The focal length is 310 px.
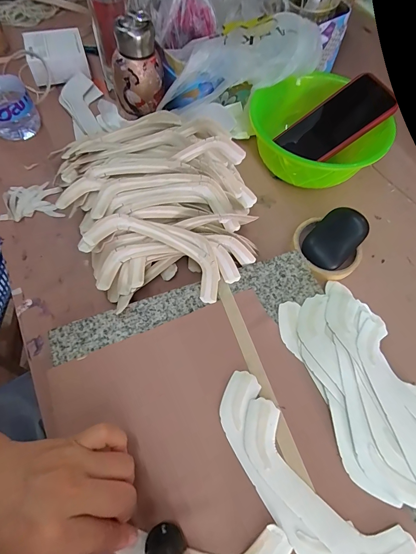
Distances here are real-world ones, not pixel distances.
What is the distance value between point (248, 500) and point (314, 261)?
0.865 ft

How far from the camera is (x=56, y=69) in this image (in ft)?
1.694

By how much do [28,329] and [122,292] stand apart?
0.366 feet

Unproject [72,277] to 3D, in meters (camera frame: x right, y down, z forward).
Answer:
(-0.164, 0.001, 0.378)

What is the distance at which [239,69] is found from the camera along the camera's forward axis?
42.7cm

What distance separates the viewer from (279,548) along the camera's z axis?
24.0 centimetres

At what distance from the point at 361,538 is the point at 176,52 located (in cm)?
62.3

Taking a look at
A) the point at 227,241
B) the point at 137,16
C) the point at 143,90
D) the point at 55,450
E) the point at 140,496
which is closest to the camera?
the point at 55,450

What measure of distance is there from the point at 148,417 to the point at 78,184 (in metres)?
0.259

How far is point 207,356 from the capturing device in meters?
0.315

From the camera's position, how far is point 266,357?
0.319 metres

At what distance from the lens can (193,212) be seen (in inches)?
13.95

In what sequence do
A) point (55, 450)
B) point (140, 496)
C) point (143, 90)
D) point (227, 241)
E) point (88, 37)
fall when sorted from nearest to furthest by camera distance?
point (55, 450) < point (140, 496) < point (227, 241) < point (143, 90) < point (88, 37)

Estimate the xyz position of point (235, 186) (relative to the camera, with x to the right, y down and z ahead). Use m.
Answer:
(0.035, -0.115, 0.397)

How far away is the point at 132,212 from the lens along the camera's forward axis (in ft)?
1.162

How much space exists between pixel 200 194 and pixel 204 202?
10 millimetres

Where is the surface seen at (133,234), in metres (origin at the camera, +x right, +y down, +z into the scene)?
(-0.085, -0.049, 0.359)

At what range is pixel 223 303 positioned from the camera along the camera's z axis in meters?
0.342

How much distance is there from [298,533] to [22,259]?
0.402 metres

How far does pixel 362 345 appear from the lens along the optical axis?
1.018 feet

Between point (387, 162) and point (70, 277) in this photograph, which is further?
point (387, 162)

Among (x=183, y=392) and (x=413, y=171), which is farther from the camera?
(x=413, y=171)

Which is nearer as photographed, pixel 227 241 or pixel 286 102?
pixel 227 241
